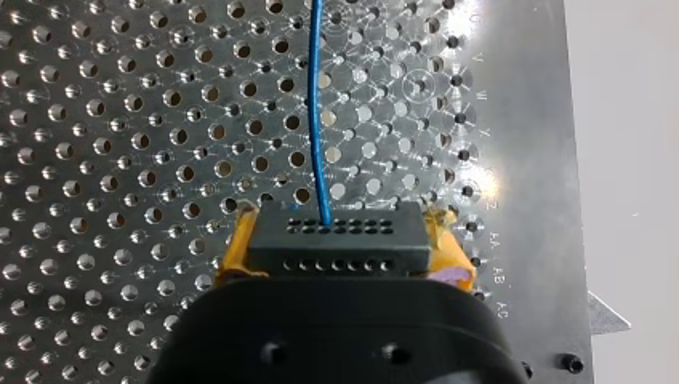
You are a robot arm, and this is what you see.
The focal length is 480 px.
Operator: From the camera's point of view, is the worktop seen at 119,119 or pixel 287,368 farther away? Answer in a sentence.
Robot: For pixel 287,368 versus the worktop seen at 119,119, the deeper object is the worktop seen at 119,119.
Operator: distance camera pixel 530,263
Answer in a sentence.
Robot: Relative to the camera, pixel 530,263 sits at a depth of 28.2 cm.
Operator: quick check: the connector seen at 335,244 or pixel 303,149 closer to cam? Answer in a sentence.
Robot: The connector seen at 335,244 and pixel 303,149 differ in depth, and the closer of them is the connector seen at 335,244.
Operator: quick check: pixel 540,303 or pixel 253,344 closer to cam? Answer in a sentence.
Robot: Of the two, pixel 540,303 and pixel 253,344, the one nearest the camera is pixel 253,344.
